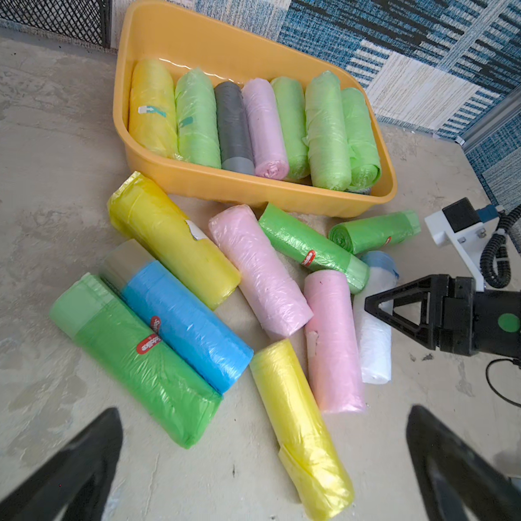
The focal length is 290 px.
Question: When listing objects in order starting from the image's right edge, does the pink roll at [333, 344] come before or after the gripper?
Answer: Before

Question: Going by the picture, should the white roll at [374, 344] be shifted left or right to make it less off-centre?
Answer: Left

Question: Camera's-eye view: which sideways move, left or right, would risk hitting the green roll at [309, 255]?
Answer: Right

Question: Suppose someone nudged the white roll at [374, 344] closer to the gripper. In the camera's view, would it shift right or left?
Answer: Left

